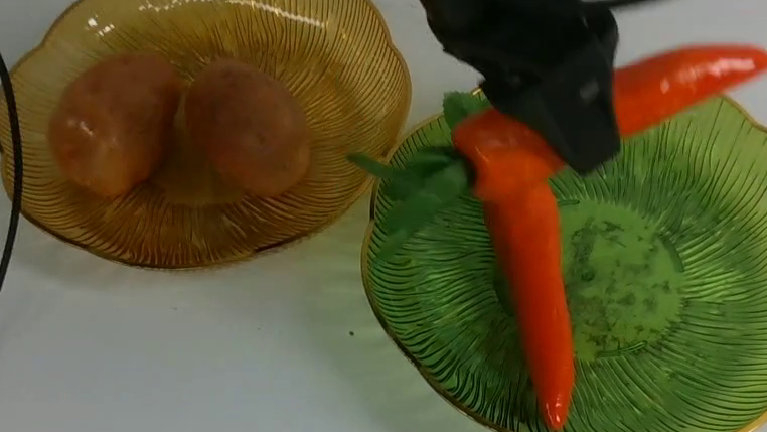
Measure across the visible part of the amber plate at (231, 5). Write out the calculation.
Physical span ≈ 23.9 cm
Opposite edges: (21, 127), (411, 93)
Span in pixels = √((411 − 21)² + (127 − 93)²) = 391 px
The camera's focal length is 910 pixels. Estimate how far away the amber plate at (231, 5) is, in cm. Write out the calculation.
Depth = focal length × physical span / span in pixels = 910 × 23.9 / 391 = 55.6 cm
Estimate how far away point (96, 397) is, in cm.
49.9
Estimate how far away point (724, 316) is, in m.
0.49
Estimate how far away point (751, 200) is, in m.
0.51
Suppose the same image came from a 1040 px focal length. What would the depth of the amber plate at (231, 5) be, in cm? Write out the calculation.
Depth = focal length × physical span / span in pixels = 1040 × 23.9 / 391 = 63.6 cm
